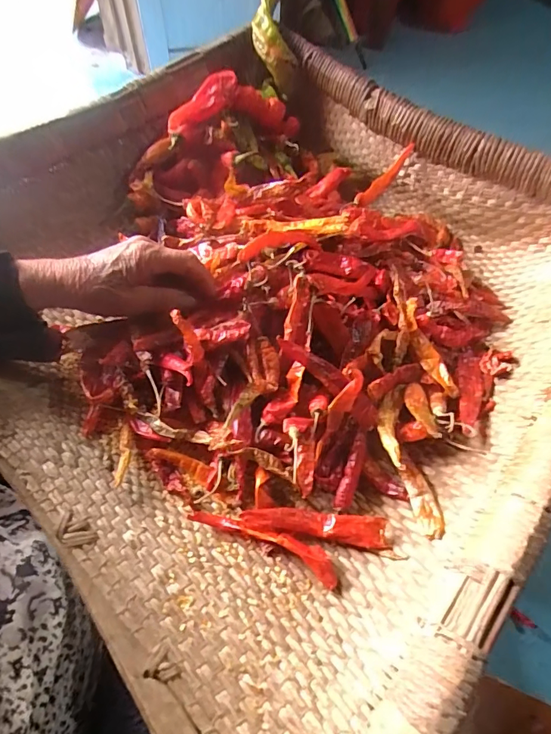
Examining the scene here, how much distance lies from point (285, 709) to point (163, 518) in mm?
154

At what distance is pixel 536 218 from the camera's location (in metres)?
0.491

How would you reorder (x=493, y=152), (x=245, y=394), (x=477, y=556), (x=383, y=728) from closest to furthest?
(x=383, y=728), (x=477, y=556), (x=245, y=394), (x=493, y=152)

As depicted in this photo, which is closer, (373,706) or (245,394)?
(373,706)

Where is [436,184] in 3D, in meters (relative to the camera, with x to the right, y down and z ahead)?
(0.190, -0.215, 0.528)

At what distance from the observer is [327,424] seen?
1.189ft

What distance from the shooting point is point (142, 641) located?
0.298m

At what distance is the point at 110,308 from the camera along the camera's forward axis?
38.6cm

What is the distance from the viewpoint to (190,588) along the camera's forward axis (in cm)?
32.4

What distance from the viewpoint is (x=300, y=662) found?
0.981 ft

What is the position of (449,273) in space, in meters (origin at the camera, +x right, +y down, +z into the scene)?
(0.181, -0.097, 0.466)

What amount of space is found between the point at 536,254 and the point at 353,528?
0.385 meters

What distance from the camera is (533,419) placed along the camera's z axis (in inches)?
13.93

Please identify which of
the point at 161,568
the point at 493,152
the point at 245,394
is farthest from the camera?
the point at 493,152

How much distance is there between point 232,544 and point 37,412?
202 mm

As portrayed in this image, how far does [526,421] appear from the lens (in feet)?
1.173

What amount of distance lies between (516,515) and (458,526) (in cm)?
4.3

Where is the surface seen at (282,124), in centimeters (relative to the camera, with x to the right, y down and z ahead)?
(0.9, -30.2, 55.8)

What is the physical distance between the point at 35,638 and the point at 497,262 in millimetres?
567

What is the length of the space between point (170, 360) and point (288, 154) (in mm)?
336

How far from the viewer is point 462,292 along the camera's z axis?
0.450m

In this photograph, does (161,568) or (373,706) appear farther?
(161,568)

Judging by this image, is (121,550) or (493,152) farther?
(493,152)
